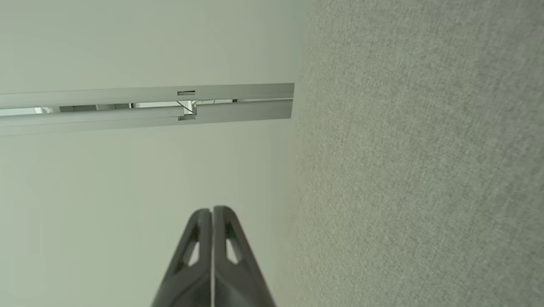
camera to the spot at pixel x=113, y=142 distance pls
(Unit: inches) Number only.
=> 28.2
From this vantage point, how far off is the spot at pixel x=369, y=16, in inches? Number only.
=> 10.6
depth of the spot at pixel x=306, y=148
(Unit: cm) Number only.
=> 39.1
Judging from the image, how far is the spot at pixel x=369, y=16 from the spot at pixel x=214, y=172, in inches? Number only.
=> 23.1
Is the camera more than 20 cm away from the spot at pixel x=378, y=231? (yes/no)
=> Yes
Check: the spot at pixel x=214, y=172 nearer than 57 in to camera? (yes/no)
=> Yes
